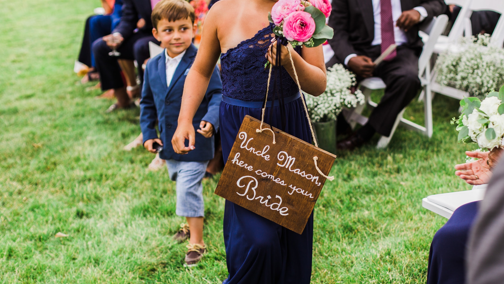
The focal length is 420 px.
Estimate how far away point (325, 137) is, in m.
4.324
